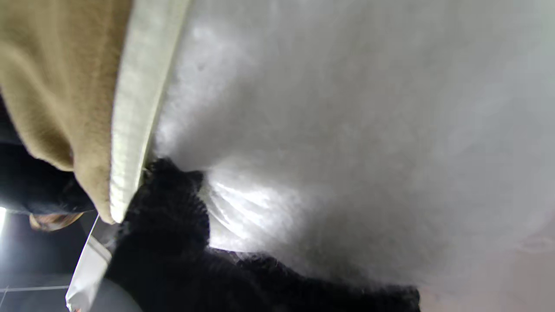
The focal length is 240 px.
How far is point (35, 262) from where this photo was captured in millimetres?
2636

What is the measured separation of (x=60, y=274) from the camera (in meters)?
2.774

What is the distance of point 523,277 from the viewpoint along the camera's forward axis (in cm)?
32.1

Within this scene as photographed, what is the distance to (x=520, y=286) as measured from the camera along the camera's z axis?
1.051 ft

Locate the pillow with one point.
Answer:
(347, 130)
